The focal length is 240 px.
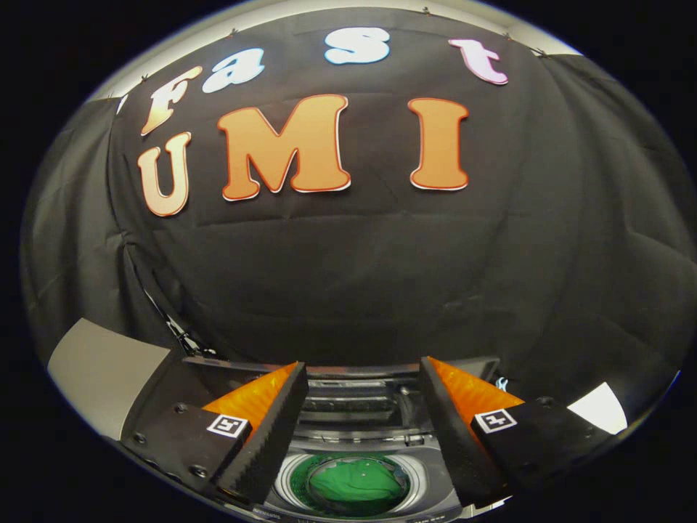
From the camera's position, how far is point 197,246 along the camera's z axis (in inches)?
28.95

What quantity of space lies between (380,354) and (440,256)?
1.604 feet

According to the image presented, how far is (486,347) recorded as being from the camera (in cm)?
79.7

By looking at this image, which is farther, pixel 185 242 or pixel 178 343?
pixel 178 343

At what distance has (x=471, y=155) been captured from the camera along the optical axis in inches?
21.46

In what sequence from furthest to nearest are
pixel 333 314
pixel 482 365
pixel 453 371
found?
pixel 333 314 > pixel 482 365 > pixel 453 371

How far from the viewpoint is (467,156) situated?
54.8 cm

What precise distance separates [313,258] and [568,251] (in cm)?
92.8

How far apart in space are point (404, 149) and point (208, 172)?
23.34 inches

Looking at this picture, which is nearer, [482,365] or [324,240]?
[482,365]

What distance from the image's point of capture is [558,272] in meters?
0.637

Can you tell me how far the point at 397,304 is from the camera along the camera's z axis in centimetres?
75.0

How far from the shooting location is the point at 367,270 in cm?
70.8

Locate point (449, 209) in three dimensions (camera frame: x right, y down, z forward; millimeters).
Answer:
(282, -171, 614)

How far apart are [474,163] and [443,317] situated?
0.580 metres

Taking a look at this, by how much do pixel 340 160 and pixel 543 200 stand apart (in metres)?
0.660

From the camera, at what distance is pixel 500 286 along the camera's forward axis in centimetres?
68.7

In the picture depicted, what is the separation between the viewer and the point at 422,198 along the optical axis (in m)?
0.610

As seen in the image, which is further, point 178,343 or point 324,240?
point 178,343

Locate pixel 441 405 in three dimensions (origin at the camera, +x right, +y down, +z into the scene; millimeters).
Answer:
(43, 78, 87)

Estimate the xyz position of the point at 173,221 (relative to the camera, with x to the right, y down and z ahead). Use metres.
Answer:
(-0.655, -0.180, 0.703)

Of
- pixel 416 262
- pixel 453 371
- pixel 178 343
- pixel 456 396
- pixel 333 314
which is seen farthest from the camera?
pixel 178 343

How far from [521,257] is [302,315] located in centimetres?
78.9
